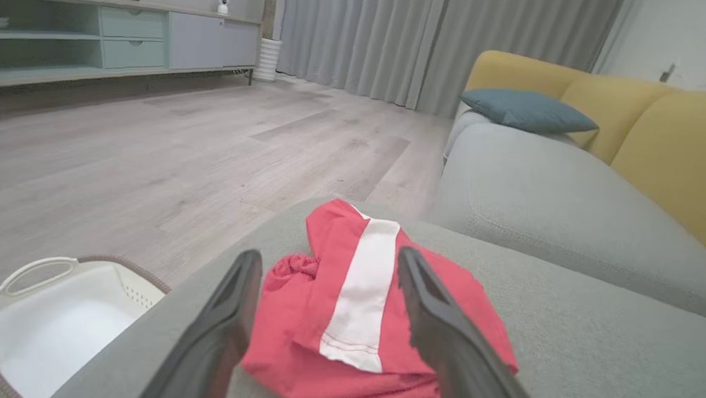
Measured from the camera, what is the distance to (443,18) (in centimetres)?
347.9

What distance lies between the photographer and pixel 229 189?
4.079ft

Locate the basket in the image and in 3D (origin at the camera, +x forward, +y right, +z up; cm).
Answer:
[58, 321], at (50.6, -48.2, -19.8)

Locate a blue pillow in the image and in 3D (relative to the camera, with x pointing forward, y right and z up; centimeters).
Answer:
(525,109), at (162.9, 77.0, 39.5)

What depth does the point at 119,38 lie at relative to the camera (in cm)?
174.6

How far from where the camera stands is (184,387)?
2.22 inches

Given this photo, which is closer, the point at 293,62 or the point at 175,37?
the point at 175,37

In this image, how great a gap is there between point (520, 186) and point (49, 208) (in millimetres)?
1235

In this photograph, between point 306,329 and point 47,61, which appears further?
point 47,61

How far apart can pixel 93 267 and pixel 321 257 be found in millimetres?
520

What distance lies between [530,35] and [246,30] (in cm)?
251.4

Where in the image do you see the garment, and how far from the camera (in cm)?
(362, 321), 24.6 cm

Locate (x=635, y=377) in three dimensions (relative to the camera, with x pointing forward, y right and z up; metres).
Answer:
(0.284, 0.237, -0.149)

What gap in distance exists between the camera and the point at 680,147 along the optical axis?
3.547 feet

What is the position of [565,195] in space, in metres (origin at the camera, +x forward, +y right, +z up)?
(0.773, 0.456, 0.006)

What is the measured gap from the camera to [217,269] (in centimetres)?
34.2

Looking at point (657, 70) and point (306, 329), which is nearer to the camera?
point (306, 329)

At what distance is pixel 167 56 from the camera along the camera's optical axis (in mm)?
2074

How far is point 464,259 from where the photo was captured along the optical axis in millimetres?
417

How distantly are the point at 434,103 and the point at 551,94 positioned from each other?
1307 mm
